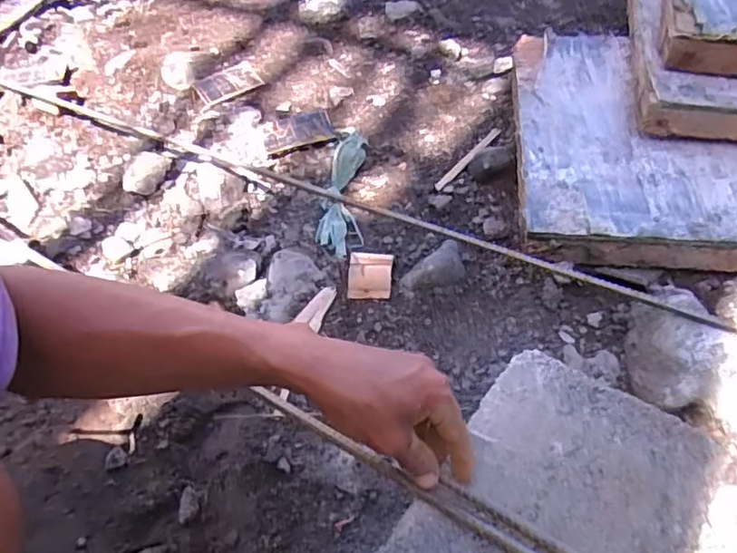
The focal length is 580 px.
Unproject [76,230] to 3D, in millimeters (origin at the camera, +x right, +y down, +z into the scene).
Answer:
(-420, -66, 828)

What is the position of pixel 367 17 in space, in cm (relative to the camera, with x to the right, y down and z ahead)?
(-0.2, -49.9, 110.9)

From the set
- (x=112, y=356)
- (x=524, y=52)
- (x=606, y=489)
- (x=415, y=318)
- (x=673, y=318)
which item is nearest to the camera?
(x=112, y=356)

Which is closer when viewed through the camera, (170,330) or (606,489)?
(170,330)

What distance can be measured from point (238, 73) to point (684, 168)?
0.71m

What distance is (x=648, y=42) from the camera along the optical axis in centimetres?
83.5

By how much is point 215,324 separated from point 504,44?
909 millimetres

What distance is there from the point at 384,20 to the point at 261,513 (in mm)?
919

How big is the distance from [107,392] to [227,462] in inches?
9.35

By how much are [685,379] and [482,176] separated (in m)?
0.41

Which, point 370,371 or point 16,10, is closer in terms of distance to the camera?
point 370,371

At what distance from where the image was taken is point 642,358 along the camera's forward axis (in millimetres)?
609

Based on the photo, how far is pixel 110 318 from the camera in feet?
1.22

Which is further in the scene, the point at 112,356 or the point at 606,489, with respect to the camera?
the point at 606,489

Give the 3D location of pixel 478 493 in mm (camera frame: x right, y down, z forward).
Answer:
(81, 160, 424)

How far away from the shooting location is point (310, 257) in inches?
30.33

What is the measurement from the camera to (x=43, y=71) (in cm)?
106.0

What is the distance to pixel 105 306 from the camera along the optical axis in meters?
0.37

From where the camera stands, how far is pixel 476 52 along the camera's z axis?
1.06 meters

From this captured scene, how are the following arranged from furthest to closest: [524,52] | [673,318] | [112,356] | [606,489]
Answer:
[524,52]
[673,318]
[606,489]
[112,356]

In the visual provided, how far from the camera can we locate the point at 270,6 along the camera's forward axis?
112.7cm

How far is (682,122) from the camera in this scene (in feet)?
2.46

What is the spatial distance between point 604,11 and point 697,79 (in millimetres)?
462
